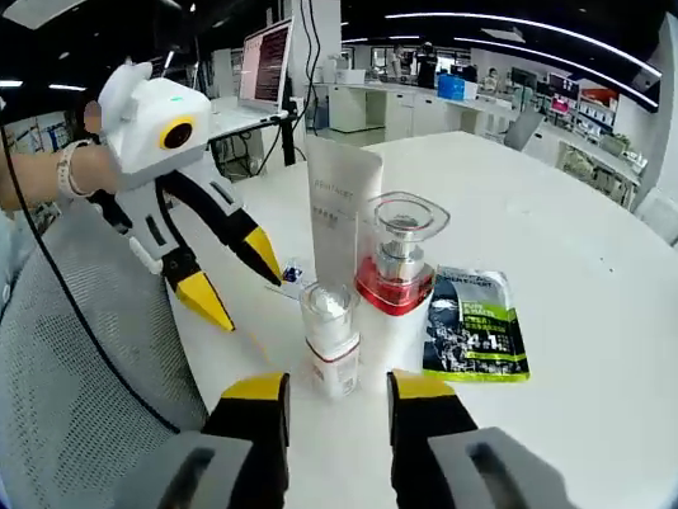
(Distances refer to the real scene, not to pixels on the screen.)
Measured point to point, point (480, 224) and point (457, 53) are 586 centimetres apart.
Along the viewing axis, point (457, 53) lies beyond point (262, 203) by 349 centimetres.
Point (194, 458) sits 5 centimetres from the camera.
